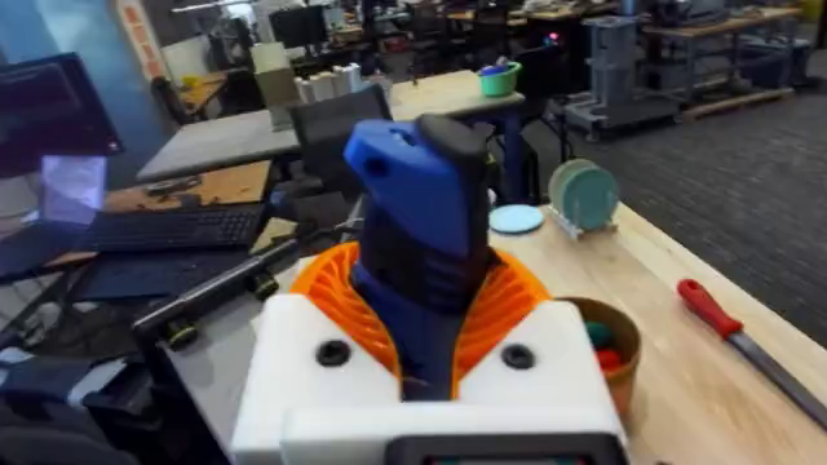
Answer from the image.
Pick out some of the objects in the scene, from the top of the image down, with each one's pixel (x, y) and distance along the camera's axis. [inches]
1. black computer monitor: [301, 26], 205.6 in
2. black office chair: [490, 29], 210.3 in
3. black office chair: [432, 48], 224.7 in
4. green basket: [502, 84], 93.5 in
5. black office chair: [163, 91], 122.3 in
6. black office chair: [240, 93], 179.9 in
7. black computer monitor: [49, 106], 64.8 in
8. black office chair: [323, 129], 84.0 in
9. light blue disc: [513, 218], 38.6 in
10. black keyboard: [208, 226], 43.5 in
11. wooden bowl: [626, 335], 21.4 in

